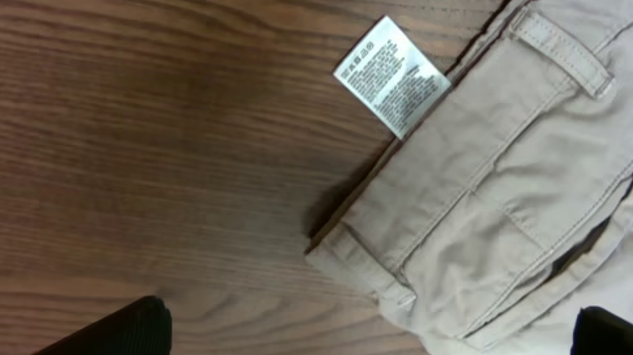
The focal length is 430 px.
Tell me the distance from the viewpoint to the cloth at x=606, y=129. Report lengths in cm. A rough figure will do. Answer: ~22cm
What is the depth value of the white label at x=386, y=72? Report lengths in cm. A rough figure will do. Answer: ~20cm
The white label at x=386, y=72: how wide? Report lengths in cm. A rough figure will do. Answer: ~5cm
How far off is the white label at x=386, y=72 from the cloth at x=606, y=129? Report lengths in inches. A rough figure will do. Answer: ~5in
